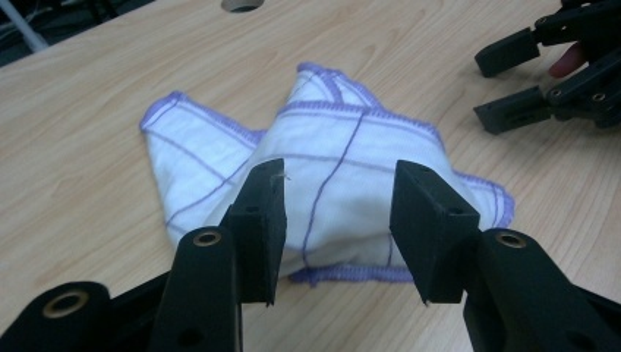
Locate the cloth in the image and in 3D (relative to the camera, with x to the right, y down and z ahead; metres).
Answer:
(322, 169), at (0.006, -0.004, 0.164)

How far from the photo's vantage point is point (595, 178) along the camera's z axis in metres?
0.20

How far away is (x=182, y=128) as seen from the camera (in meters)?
0.23

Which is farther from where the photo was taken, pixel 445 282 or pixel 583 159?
pixel 583 159

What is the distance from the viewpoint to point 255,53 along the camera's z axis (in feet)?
0.98

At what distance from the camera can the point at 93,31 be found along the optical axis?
1.116 feet

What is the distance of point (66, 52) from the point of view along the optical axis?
31.9 centimetres

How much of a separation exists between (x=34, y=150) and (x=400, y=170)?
0.28m

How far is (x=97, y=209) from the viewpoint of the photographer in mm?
209

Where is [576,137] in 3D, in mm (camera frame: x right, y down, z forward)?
(188, -28, 223)

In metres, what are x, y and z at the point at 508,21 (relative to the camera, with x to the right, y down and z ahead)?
(0.196, -0.153, 0.312)

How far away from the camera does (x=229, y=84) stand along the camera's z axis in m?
0.28

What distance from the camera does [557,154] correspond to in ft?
0.71

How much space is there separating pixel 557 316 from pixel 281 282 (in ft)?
0.47

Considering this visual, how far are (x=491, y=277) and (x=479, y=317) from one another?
1.2 cm

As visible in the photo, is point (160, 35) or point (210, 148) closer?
point (210, 148)

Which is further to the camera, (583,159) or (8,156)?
(8,156)

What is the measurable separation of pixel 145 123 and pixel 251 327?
0.17 m
